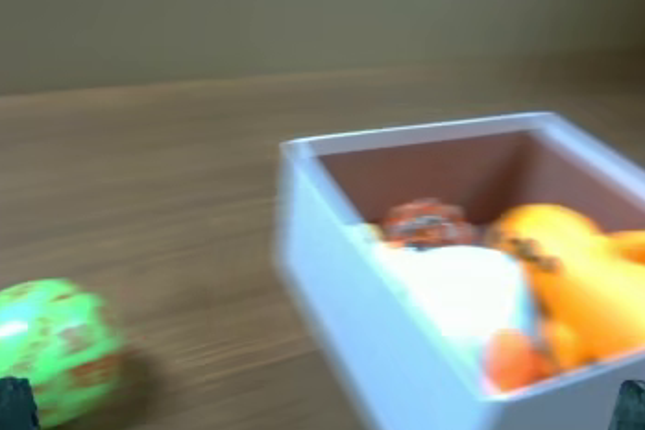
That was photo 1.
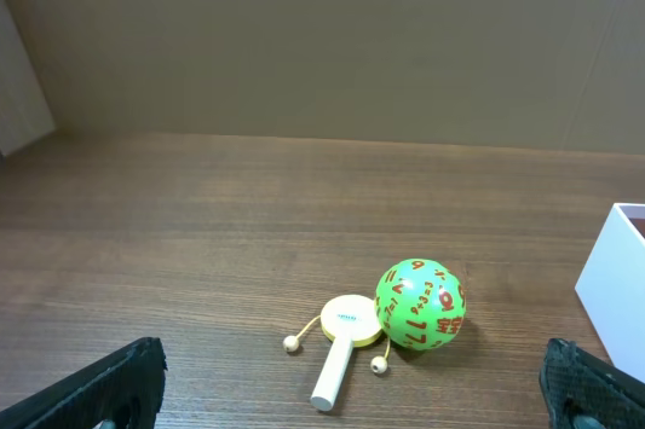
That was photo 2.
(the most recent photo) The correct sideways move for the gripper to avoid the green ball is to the left.
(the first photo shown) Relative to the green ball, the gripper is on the right.
